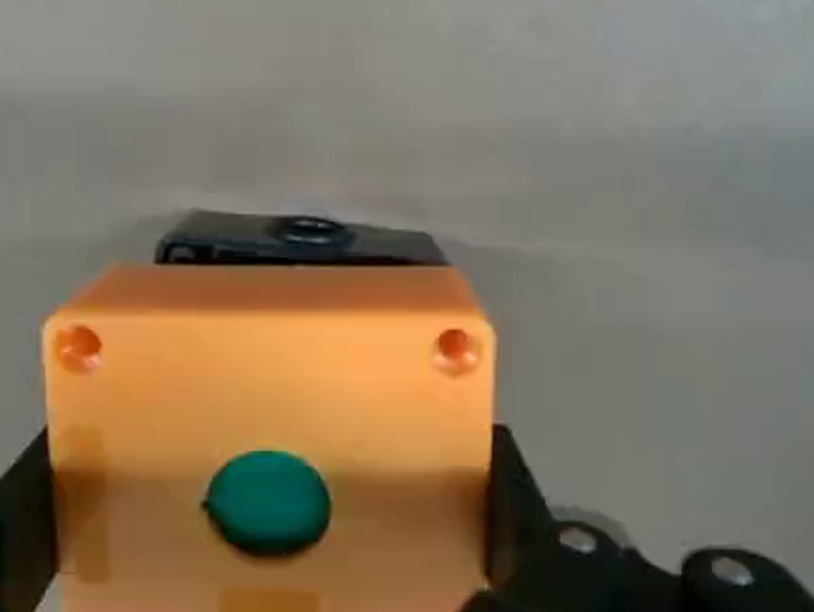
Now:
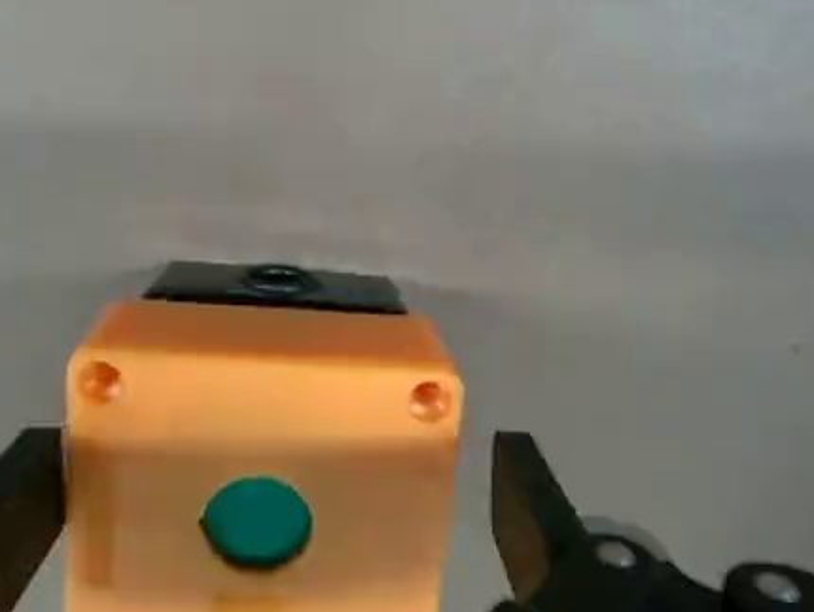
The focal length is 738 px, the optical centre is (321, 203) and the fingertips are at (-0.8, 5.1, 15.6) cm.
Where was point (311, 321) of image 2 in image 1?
[328, 276]
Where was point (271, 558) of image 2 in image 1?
[286, 544]
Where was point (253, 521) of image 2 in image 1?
[263, 501]
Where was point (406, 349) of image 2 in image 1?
[431, 299]
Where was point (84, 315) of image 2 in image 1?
[85, 275]
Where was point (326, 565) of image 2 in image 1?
[348, 550]
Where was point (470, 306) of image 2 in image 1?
[517, 265]
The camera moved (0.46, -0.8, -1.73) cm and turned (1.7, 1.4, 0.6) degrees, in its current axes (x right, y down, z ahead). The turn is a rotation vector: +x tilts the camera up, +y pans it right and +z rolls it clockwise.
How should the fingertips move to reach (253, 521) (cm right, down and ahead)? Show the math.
Match in image 1: (263, 501)
Lens distortion: small
With the camera's turn undone = (263, 501) rotated by (-1.7, -1.4, -0.6) degrees = (247, 528)
Disparity in y = 528 - 521 = 7 px, too small to triangulate
Depth ≈ 13.6 cm
Right of the camera = (x - centre x) × depth / focal length = (253 - 321) × 13.6 / 738 = -1.3 cm
Down from the camera = (y - centre y) × depth / focal length = (521 - 203) × 13.6 / 738 = 5.9 cm
Offset = (right, down, depth) - fingertips = (-1.3, 5.9, 13.6) - (-0.8, 5.1, 15.6) = (-0.5, 0.8, -2.0) cm
Is that point where the fingertips would close? yes
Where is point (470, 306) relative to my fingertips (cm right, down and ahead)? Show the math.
Match in image 1: (517, 265)
Lens distortion: small
With the camera's turn undone = (517, 265) rotated by (-1.7, -1.4, -0.6) degrees = (499, 285)
Disparity in x = 499 - 470 = 29 px
Pixels from centre = 499 - 321 = 178 px
Depth = (focal length × move right - pixels from centre × move ahead) / disparity = (738 × 0.46 - 178 × (-1.73)) / 29 = (339.48 - (-307.94)) / 29 = 647.42 / 29 = 22.3 cm
Right of the camera = (x - centre x) × depth / focal length = (470 - 321) × 22.3 / 738 = 4.5 cm
Down from the camera = (y - centre y) × depth / focal length = (306 - 203) × 22.3 / 738 = 3.1 cm
Offset = (right, down, depth) - fingertips = (4.5, 3.1, 22.3) - (-0.8, 5.1, 15.6) = (5.3, -2.0, 6.7) cm
Is that point where the fingertips would close? no
